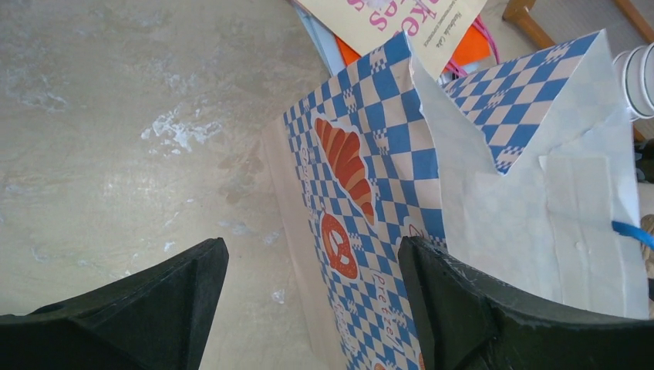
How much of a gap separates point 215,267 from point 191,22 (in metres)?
0.309

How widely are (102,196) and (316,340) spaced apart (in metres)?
0.283

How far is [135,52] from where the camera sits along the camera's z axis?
327 millimetres

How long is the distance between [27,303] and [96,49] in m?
0.247

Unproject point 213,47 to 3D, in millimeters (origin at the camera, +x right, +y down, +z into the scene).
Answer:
(-127, -150, 351)

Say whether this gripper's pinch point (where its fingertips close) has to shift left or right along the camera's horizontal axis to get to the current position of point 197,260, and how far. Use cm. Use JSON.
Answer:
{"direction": "left", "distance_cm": 3.9}

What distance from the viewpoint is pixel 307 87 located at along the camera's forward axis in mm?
387

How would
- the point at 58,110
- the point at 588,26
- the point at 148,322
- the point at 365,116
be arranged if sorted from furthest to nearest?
the point at 588,26 > the point at 58,110 > the point at 365,116 > the point at 148,322

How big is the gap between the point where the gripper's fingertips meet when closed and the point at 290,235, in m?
0.243

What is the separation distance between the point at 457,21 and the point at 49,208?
495 mm

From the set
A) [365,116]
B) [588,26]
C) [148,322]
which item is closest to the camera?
[148,322]

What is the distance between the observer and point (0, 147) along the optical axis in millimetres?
295

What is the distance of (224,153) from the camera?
0.359 meters

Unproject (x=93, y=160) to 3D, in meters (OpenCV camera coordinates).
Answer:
(-0.232, -0.027, 0.319)

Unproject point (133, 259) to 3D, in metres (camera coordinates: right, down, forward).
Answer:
(-0.201, 0.072, 0.333)

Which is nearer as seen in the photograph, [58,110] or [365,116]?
[365,116]

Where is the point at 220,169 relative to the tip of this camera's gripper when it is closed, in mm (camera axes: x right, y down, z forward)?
(-113, -45, 210)

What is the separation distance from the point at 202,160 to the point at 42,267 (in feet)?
0.576

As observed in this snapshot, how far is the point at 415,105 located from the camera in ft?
0.450

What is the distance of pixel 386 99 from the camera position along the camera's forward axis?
15.2cm

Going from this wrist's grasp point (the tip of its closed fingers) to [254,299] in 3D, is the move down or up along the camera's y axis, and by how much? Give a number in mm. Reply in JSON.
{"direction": "down", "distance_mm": 102}

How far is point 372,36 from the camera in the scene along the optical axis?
38.2cm

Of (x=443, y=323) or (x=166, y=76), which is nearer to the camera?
(x=443, y=323)

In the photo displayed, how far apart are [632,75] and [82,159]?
60.1cm

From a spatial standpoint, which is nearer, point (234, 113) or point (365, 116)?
point (365, 116)

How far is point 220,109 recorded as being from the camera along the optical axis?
0.356 metres

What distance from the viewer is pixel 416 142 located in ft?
0.462
